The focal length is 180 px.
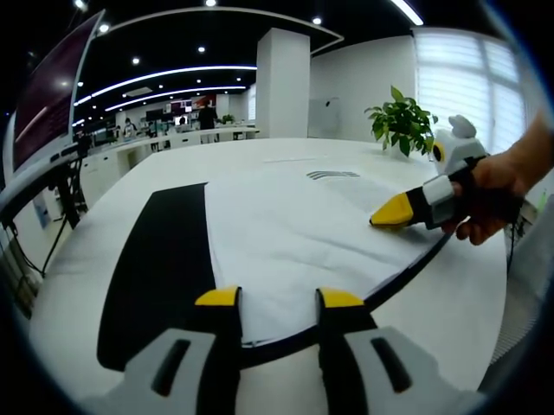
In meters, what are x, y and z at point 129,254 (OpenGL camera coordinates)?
(-0.160, -0.051, -0.142)

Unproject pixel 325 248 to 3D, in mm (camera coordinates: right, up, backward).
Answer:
(43, -38, -160)

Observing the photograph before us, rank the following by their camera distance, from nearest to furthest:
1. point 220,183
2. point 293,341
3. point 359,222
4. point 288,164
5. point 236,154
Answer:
point 293,341 < point 359,222 < point 220,183 < point 288,164 < point 236,154

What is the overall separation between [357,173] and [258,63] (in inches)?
130.24

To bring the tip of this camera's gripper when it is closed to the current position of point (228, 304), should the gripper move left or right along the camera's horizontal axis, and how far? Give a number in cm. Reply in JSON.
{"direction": "left", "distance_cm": 2.9}

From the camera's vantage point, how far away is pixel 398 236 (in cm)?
16.8

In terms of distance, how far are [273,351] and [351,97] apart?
3.448 m

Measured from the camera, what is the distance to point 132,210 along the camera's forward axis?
0.227 meters

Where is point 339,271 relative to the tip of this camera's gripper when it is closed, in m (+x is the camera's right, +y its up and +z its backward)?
(0.045, 0.007, -0.019)

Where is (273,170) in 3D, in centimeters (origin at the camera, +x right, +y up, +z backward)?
(-1.2, 8.3, -40.8)

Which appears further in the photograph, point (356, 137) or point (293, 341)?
point (356, 137)

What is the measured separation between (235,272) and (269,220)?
84 mm

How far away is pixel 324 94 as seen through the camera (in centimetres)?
313.8

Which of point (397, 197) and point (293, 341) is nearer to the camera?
point (293, 341)

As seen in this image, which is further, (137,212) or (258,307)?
(137,212)

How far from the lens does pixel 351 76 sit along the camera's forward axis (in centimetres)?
244.0

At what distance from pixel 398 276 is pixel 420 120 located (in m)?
0.884

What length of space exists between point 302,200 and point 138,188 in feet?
1.180

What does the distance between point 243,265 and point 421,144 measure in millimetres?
1015

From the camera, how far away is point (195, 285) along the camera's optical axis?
0.123 meters

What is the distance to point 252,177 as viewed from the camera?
34.4 cm

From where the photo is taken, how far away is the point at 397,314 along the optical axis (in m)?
0.096

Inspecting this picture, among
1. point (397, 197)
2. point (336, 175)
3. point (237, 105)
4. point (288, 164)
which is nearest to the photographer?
point (397, 197)

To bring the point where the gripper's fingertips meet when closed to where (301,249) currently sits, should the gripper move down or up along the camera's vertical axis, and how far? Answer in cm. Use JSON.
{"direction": "up", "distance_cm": 2.0}

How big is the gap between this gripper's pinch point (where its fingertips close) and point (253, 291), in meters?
0.023

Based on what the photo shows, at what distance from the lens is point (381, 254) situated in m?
0.146

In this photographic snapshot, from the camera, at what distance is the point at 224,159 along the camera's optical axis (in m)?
0.520
